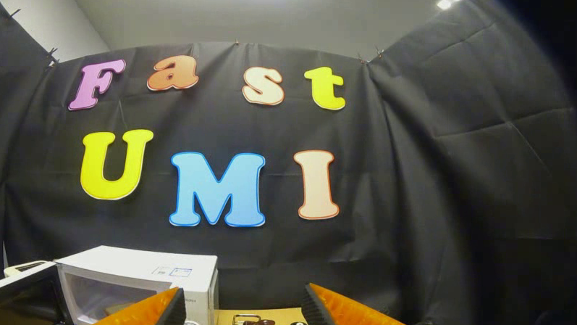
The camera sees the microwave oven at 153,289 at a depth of 34.6 cm.
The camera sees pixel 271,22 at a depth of 193.4 cm.
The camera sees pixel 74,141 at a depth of 67.7 cm.
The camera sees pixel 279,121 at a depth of 94.9 cm.
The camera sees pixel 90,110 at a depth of 73.6 cm.
